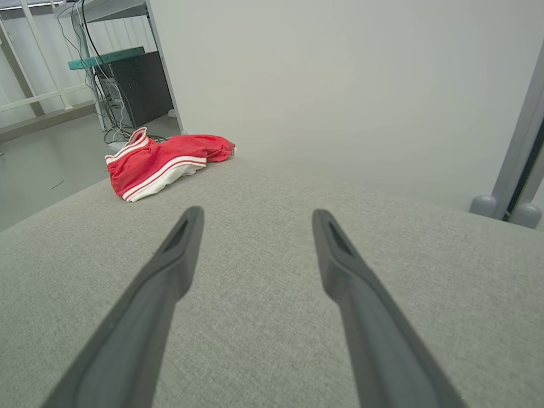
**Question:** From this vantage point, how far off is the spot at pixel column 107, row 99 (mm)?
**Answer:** 1989 millimeters

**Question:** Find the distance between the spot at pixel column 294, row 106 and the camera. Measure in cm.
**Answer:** 71.7 centimeters

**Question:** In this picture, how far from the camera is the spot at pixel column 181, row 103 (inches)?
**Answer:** 39.6 inches

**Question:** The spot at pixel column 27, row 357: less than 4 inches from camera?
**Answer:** No

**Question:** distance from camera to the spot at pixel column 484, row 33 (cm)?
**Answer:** 43.3 centimeters

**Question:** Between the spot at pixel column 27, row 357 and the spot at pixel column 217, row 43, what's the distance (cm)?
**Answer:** 80.5 centimeters

